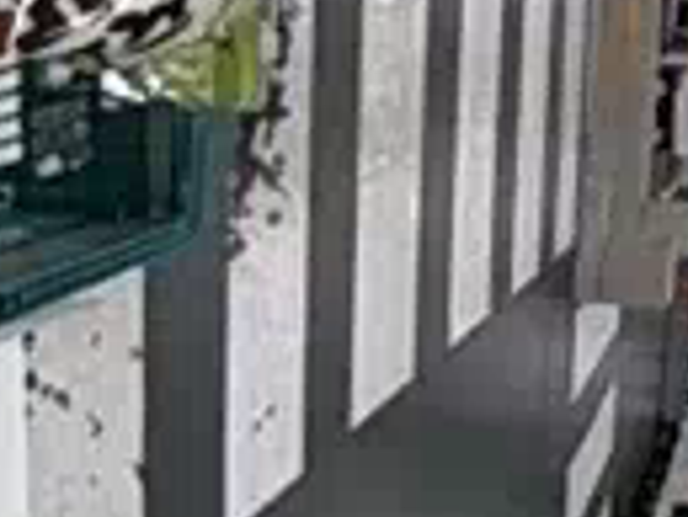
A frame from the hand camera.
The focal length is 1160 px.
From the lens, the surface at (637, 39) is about 7.24 m away.
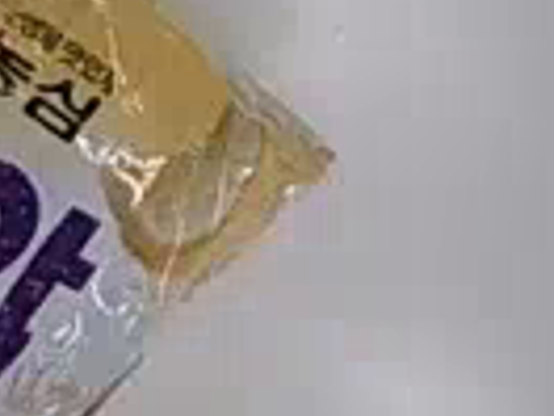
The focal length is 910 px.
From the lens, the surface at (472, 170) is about 0.42 m away.
